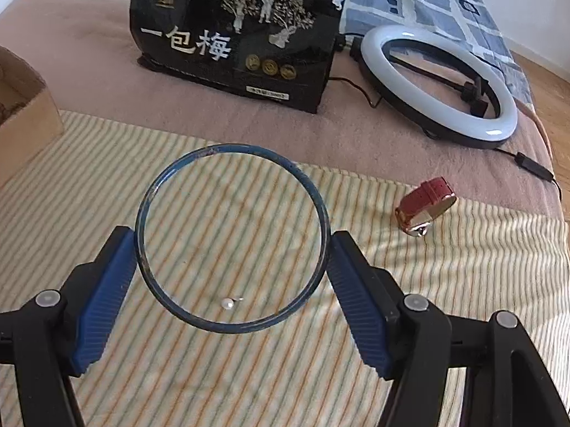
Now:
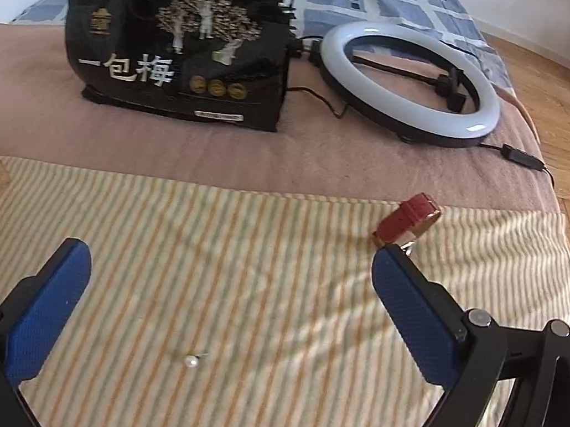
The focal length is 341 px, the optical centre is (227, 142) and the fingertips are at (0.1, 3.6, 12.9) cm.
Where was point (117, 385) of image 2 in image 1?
[154, 323]
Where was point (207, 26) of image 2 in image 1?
[266, 11]
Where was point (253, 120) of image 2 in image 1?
[298, 100]
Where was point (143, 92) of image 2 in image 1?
[200, 64]
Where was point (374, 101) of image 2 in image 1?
[405, 96]
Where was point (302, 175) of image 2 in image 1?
[337, 153]
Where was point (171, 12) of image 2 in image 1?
out of view
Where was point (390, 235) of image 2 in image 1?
[410, 210]
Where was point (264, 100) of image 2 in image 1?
[310, 84]
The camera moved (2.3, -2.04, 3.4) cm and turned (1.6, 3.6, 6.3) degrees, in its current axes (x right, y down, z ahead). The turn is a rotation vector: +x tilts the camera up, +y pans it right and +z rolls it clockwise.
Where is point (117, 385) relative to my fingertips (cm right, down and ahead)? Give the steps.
Same point in image 1: (154, 323)
Lens distortion: too large to triangulate
Estimated depth ≈ 17.6 cm
Right of the camera ≈ -7.4 cm
Down from the camera ≈ 16.2 cm
From the fingertips = (right, down, depth) - fingertips = (-7.4, 16.2, 17.6) - (0.1, 3.6, 12.9) = (-7.5, 12.6, 4.7) cm
Between the fingers? no
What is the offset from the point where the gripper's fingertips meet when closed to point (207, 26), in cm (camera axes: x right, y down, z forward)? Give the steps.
Same point in image 1: (266, 11)
Lens distortion: too large to triangulate
Estimated depth ≈ 29.1 cm
Right of the camera ≈ -1.8 cm
Down from the camera ≈ -10.4 cm
From the fingertips = (right, down, depth) - fingertips = (-1.8, -10.4, 29.1) - (0.1, 3.6, 12.9) = (-1.9, -14.0, 16.2) cm
Between the fingers? no
